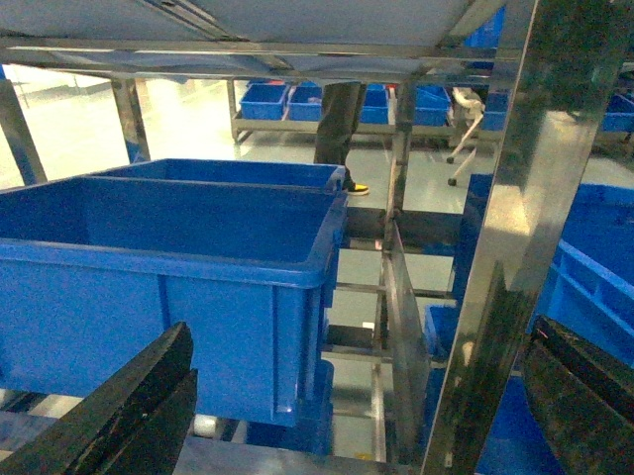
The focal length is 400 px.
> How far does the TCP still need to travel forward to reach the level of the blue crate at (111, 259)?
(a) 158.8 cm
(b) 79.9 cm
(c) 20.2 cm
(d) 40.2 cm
(c) 20.2 cm
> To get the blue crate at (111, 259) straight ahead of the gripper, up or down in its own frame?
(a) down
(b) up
(a) down
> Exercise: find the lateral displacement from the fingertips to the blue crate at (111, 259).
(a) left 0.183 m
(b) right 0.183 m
(a) left 0.183 m
